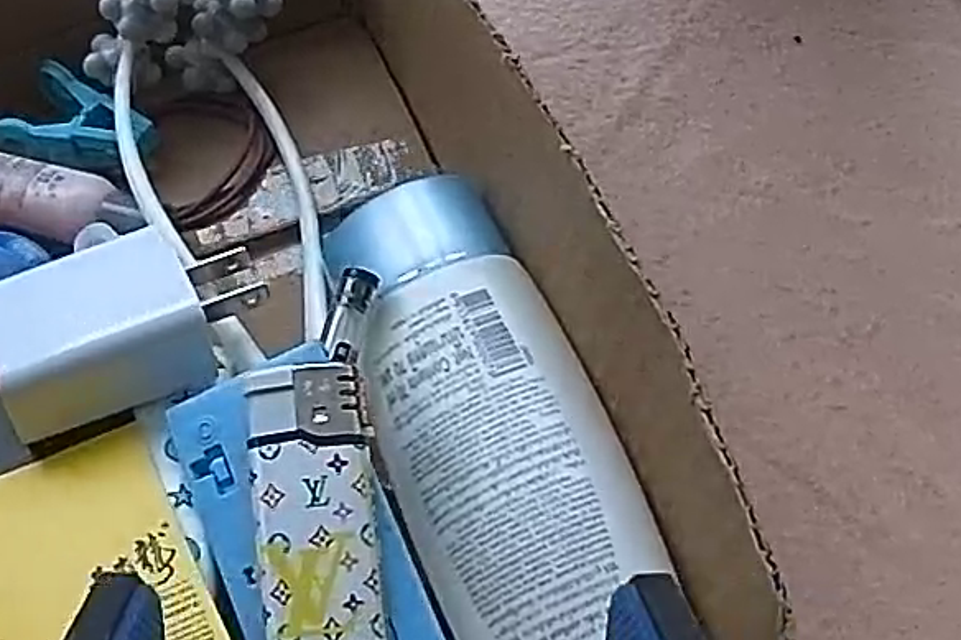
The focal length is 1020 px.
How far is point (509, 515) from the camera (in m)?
0.190
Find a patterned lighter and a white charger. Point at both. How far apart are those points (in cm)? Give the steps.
Patterned lighter: pixel (306, 413), depth ≈ 18.8 cm
White charger: pixel (106, 331), depth ≈ 20.3 cm
Difference in the image plane ≈ 4.5 cm
Depth difference = 20.3 − 18.8 = 1.5 cm
Total distance = √(difference in the image plane² + depth difference²) = √(4.5² + 1.5²) = 4.7 cm
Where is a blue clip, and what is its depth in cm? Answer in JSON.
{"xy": [88, 139], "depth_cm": 27.3}
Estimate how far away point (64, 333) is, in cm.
20.3
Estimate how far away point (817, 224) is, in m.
0.265
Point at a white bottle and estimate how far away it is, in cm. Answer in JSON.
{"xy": [525, 517], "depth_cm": 18.9}
